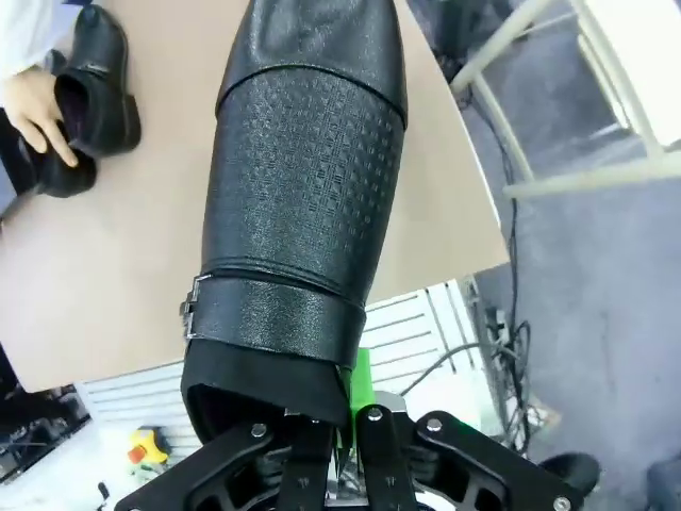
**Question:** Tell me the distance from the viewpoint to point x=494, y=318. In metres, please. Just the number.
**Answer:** 1.242

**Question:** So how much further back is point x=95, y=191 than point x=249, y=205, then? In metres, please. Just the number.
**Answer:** 0.396

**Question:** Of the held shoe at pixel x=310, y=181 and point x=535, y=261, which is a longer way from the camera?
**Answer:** point x=535, y=261

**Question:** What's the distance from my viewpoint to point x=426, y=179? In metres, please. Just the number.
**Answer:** 0.383

